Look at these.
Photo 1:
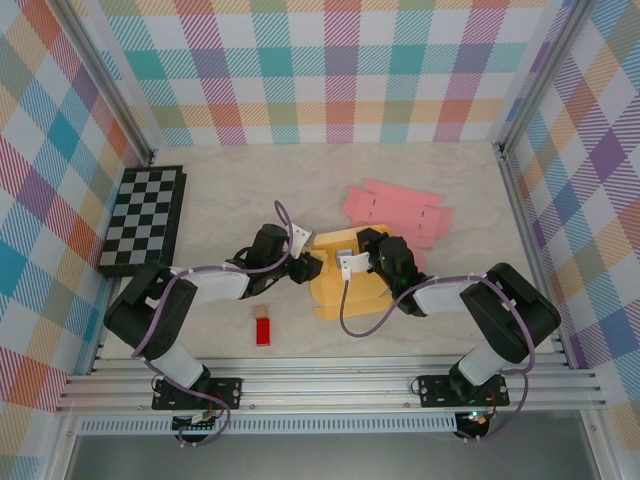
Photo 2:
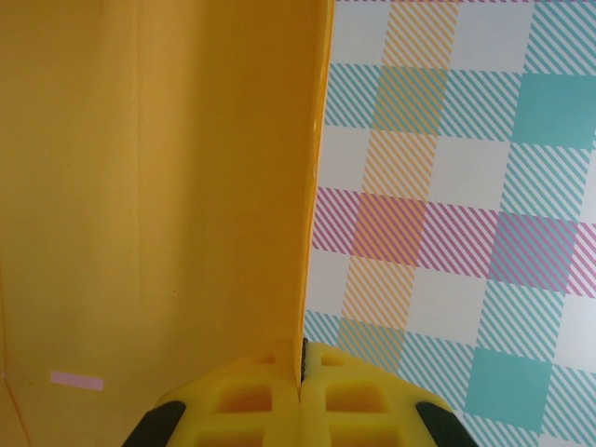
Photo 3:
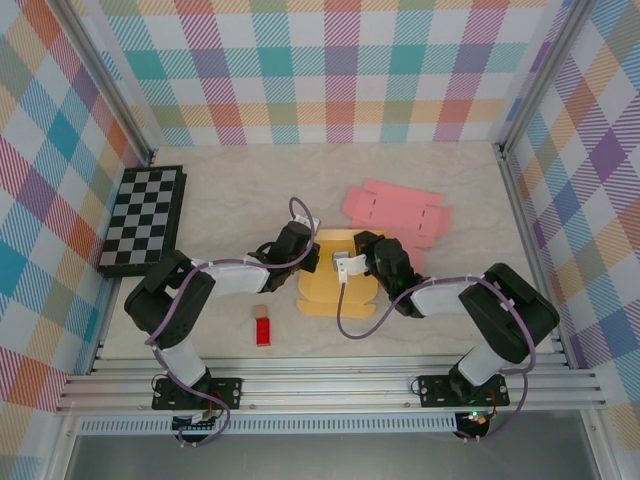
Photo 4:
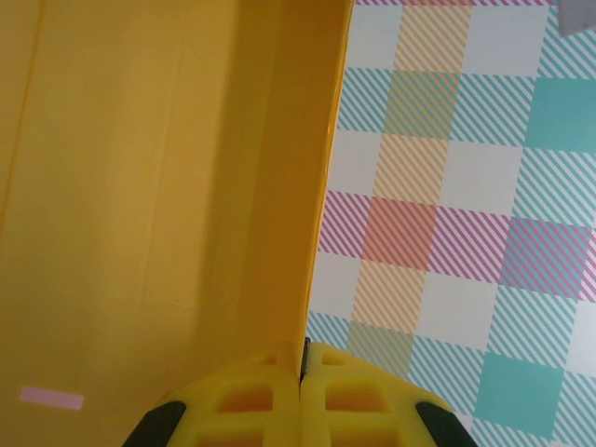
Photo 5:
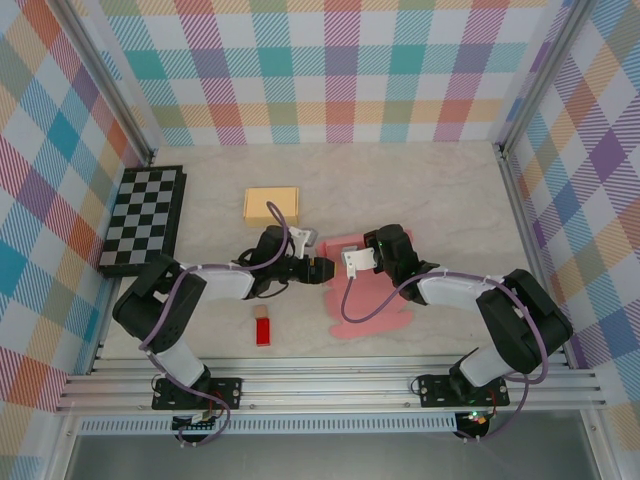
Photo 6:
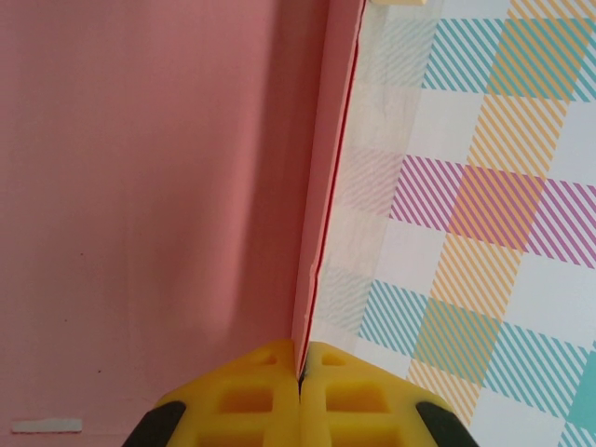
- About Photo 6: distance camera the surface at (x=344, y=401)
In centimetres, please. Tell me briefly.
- 7.1 centimetres from the camera.
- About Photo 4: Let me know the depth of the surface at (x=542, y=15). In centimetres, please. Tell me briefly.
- About 44.6 centimetres.
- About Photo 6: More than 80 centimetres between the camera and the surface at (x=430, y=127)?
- nope
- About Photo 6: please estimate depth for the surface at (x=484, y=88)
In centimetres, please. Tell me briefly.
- About 44.3 centimetres.
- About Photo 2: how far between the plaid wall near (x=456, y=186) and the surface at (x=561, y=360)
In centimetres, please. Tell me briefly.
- It comes to 24.5 centimetres.
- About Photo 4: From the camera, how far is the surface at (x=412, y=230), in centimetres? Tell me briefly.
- Roughly 49.1 centimetres from the viewpoint.
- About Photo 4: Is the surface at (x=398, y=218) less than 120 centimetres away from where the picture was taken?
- yep
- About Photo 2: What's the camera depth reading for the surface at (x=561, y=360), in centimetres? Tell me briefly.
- Approximately 43.9 centimetres.
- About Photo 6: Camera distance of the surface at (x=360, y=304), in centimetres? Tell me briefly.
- It's 49.2 centimetres away.
